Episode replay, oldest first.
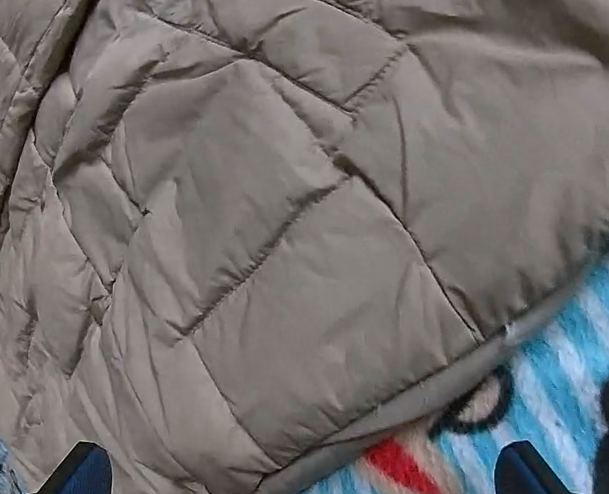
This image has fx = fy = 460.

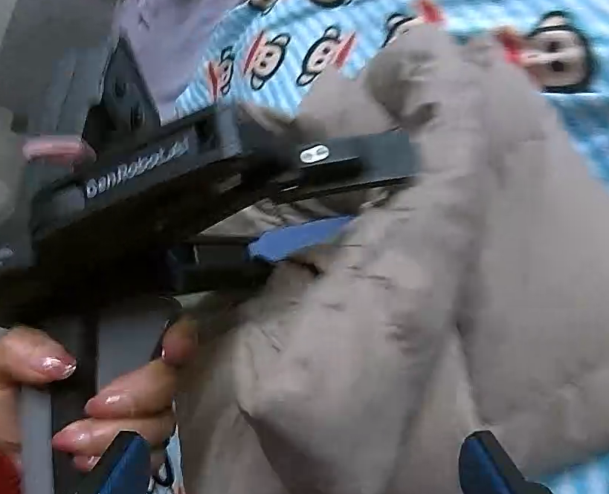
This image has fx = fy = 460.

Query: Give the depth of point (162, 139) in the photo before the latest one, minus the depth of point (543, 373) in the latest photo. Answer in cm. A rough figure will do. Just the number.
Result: 4
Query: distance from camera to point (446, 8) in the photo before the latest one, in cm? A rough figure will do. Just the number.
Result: 15
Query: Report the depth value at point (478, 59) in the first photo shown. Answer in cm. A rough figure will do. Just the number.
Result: 14
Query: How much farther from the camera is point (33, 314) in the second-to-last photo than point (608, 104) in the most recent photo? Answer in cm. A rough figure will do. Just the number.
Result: 9
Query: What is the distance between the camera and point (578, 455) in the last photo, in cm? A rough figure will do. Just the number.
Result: 16
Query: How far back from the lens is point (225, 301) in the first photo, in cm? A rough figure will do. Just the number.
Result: 18
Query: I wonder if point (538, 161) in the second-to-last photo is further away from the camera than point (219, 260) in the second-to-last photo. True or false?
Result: False.
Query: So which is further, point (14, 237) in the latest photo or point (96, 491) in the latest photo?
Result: point (14, 237) in the latest photo
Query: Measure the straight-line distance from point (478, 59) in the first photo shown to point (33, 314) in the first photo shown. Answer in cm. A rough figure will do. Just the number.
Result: 32
